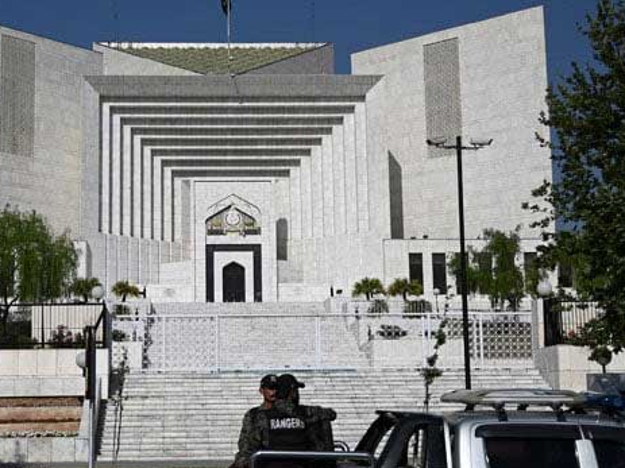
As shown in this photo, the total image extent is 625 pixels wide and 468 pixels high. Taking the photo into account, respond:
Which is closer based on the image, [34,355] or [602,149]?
[602,149]

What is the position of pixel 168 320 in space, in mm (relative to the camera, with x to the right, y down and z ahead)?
(-3693, 2209, 25666)

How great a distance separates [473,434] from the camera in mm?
7289

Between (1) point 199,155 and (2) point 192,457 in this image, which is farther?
(1) point 199,155

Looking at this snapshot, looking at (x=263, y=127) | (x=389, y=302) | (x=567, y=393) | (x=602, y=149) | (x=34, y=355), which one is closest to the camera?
(x=567, y=393)

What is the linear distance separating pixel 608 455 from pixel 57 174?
176ft

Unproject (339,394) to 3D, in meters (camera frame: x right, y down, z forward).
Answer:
(0.61, 3.65, 22.96)

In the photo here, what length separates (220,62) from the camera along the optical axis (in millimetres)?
61858

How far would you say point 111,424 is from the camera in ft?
69.7

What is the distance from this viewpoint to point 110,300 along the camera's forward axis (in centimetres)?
2990

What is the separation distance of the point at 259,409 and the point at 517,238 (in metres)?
45.7

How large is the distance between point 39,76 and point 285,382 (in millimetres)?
52536

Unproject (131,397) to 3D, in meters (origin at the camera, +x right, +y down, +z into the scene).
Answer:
(-4.10, 3.70, 22.70)

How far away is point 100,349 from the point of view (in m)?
23.5

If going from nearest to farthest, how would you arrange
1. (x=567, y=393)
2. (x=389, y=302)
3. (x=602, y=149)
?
(x=567, y=393) → (x=602, y=149) → (x=389, y=302)

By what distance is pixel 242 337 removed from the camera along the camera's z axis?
27378mm

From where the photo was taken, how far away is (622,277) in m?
16.0

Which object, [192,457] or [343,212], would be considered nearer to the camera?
[192,457]

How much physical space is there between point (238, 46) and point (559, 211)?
166 feet

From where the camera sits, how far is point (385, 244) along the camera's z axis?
5246cm

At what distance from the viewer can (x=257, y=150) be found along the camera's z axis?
184ft

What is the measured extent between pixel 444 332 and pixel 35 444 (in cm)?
1107

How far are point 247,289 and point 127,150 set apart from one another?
9.79 m
